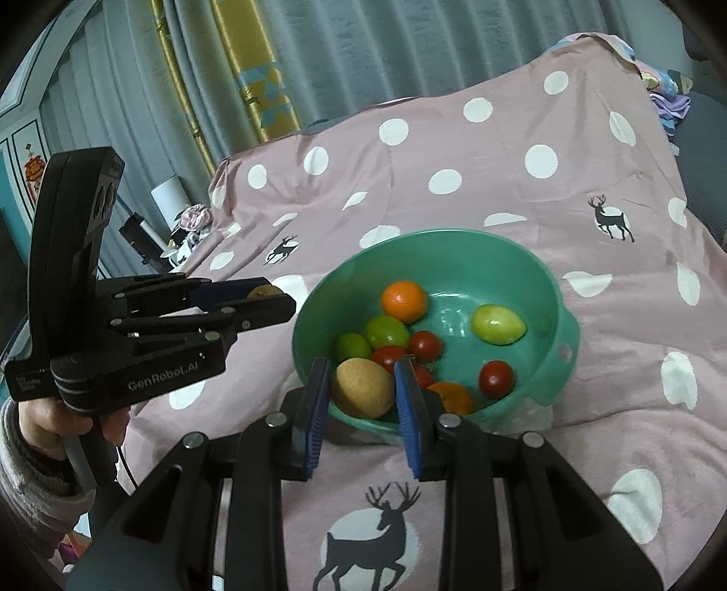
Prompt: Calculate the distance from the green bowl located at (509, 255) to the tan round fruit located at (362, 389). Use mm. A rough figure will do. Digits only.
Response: 185

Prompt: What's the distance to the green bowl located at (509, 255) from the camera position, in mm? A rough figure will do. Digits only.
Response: 221

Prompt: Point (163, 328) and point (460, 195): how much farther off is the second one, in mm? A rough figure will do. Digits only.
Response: 365

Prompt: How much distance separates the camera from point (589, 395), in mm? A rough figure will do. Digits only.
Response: 162

